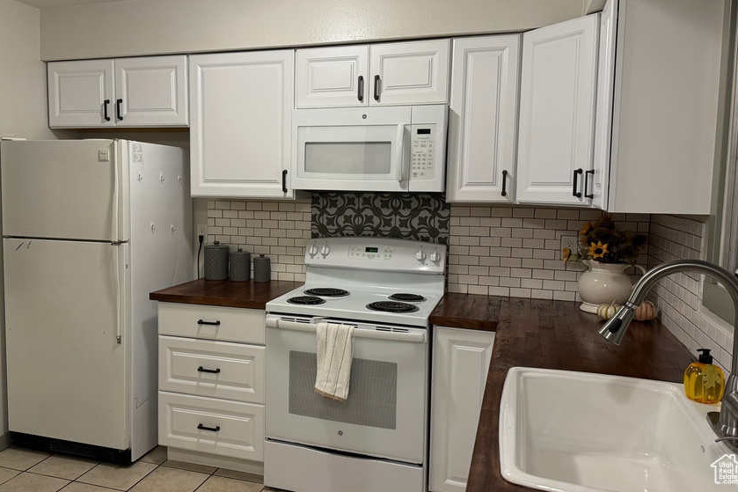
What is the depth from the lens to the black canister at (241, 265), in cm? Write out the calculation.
Opposite edges: (240, 248), (240, 281)
Actual span across the view: about 19.0 cm
Span in pixels = 281 - 248 = 33 px
Focal length: about 620 px
Distance = focal length * actual span / span in pixels = 620 * 19.0 / 33 = 357.0 cm
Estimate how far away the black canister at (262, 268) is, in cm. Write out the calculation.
Opposite edges: (262, 253), (262, 283)
Actual span across the view: about 16.8 cm
Span in pixels = 283 - 253 = 30 px
Distance = focal length * actual span / span in pixels = 620 * 16.8 / 30 = 347.2 cm
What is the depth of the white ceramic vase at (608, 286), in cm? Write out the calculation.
Opposite edges: (577, 285), (633, 285)
Actual span across the view: about 24.7 cm
Span in pixels = 633 - 577 = 56 px
Distance = focal length * actual span / span in pixels = 620 * 24.7 / 56 = 273.5 cm
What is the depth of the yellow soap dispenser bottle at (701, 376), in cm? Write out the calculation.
Opposite edges: (703, 348), (703, 403)
Actual span across the view: about 13.6 cm
Span in pixels = 403 - 348 = 55 px
Distance = focal length * actual span / span in pixels = 620 * 13.6 / 55 = 153.3 cm
